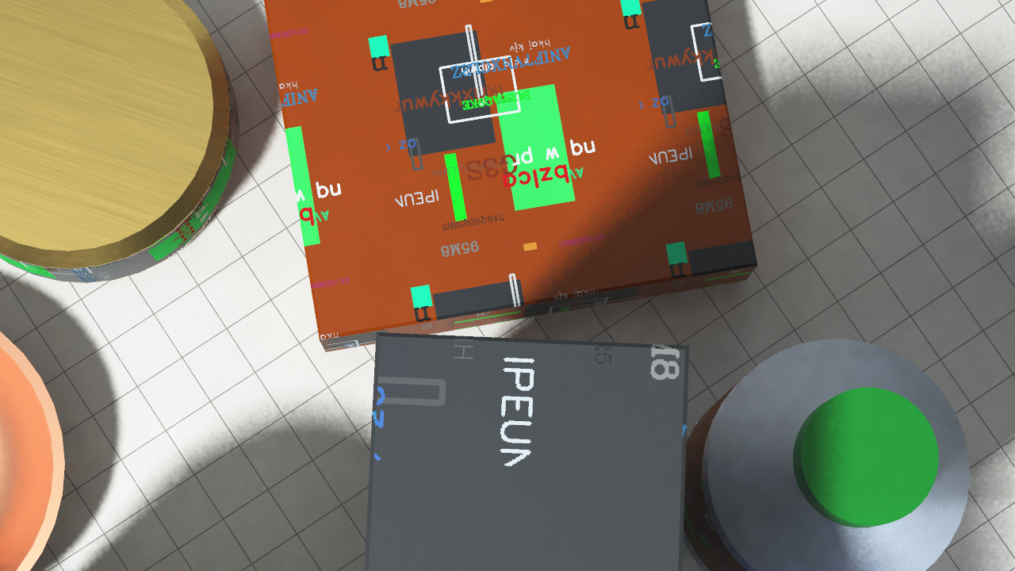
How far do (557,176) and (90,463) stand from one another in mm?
151

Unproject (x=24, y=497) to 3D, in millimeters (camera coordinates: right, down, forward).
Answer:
(-131, 57, 641)

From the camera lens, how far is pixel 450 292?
63.2cm

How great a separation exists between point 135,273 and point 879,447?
0.234 m

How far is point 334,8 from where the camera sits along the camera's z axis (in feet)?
2.109

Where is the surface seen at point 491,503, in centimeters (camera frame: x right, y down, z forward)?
(-0.3, 4.0, 43.5)

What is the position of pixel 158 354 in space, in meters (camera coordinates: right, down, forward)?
(-0.097, 0.019, 0.658)

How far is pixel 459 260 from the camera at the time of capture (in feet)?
2.078

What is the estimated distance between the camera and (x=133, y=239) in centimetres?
62.8

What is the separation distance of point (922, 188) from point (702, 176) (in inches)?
2.81

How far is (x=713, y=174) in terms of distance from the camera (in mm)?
638

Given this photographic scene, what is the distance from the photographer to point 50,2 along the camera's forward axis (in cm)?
63.6

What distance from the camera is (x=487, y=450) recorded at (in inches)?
17.18

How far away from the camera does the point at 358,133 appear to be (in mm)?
638

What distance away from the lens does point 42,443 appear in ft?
2.089

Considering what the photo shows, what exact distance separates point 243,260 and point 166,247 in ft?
0.084

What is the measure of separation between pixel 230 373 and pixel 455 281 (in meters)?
0.072
